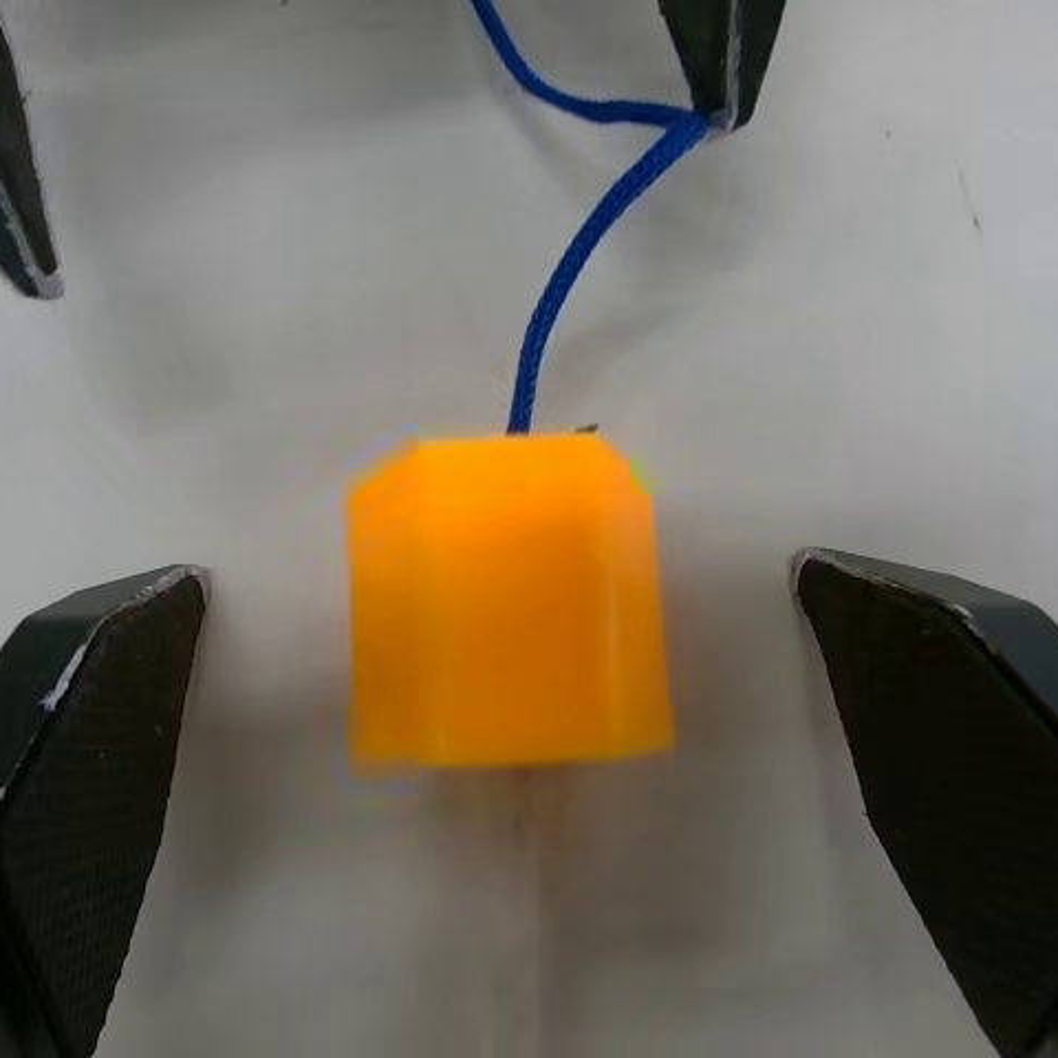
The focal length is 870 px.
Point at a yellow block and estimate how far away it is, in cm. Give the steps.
Pixel: (503, 560)
Edges: (505, 437), (513, 763)
Span in the image = sqrt((513 - 505)^2 + (763 - 437)^2) = 326 px
Physical span ≈ 2.9 cm
Depth = focal length * physical span / span in the image = 870 * 2.9 / 326 = 7.7 cm
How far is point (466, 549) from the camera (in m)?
0.076
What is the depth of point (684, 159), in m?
0.113
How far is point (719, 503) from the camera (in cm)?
10.2
